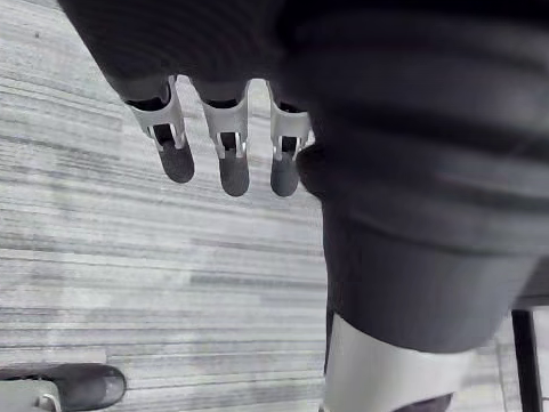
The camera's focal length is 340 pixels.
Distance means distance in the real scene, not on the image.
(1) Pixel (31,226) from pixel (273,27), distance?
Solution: Approx. 63.3 centimetres.
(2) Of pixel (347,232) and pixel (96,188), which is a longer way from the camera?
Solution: Pixel (96,188).
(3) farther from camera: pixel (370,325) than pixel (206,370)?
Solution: No.
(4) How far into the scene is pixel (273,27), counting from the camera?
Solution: Approx. 6.4 centimetres.
